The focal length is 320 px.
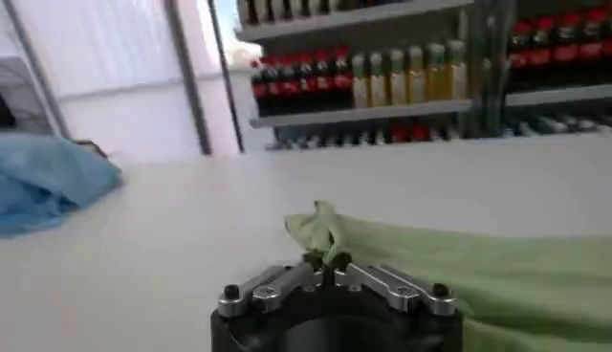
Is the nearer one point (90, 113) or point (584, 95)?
point (584, 95)

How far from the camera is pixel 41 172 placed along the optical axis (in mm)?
479

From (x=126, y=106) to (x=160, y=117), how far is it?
0.879 ft

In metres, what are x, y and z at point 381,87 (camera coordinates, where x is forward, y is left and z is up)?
(1.218, -0.286, 0.357)

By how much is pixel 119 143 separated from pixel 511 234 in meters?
2.640

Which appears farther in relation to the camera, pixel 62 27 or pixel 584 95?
pixel 62 27

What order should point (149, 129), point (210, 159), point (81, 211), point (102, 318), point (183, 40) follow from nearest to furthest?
point (102, 318) → point (81, 211) → point (210, 159) → point (183, 40) → point (149, 129)

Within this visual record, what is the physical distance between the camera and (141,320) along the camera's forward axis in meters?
0.259

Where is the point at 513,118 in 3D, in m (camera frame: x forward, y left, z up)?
(1.322, -0.870, 0.262)

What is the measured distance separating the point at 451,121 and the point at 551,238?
1194 millimetres

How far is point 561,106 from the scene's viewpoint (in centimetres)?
127.7

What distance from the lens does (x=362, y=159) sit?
53.8cm

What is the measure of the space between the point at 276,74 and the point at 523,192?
1.093 meters

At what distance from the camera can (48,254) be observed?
1.250ft

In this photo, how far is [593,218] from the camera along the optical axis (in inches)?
11.89

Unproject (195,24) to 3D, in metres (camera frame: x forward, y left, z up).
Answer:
(1.907, 0.677, 0.946)

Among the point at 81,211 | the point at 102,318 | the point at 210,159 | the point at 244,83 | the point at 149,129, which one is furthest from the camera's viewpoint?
the point at 149,129

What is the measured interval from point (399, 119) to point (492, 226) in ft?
3.772

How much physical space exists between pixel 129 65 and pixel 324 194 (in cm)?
220.5

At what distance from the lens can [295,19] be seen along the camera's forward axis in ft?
4.004

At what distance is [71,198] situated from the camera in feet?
1.620

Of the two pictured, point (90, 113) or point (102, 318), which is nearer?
point (102, 318)

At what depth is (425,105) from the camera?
3.872ft
